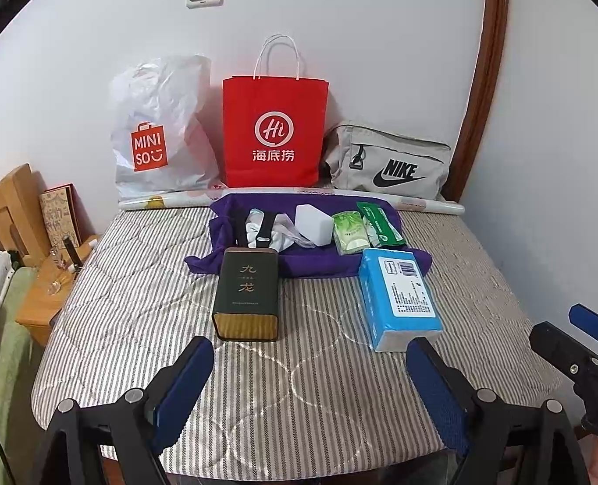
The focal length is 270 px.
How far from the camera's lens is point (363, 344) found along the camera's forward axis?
1.126 ft

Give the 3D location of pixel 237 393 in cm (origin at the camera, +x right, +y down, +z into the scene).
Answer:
(-7.5, 17.7, 27.6)

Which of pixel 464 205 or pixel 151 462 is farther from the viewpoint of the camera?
pixel 464 205

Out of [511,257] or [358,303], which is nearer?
[358,303]

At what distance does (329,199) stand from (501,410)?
0.550 m

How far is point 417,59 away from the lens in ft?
1.881

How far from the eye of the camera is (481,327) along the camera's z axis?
37.3cm

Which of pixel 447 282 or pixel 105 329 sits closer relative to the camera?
pixel 105 329

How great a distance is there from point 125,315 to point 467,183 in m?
0.988

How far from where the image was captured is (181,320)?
0.348m

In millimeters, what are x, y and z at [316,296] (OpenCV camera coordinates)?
(27, 83, 410)

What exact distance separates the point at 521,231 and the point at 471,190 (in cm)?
24.9

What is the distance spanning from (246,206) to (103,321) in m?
0.355

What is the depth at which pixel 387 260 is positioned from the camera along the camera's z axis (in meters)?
0.397

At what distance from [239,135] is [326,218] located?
0.947 feet

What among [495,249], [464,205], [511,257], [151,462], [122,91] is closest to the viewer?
[151,462]

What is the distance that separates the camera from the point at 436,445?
227 millimetres

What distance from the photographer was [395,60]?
1.895 feet

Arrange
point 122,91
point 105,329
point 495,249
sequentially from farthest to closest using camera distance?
point 495,249 > point 122,91 > point 105,329

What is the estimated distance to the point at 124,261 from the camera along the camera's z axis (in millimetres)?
428

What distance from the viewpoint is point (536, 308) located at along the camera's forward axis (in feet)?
1.587

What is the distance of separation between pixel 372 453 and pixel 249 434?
0.141 metres

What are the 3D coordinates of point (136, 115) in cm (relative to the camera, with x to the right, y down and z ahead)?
(-34.1, -27.5, 44.5)
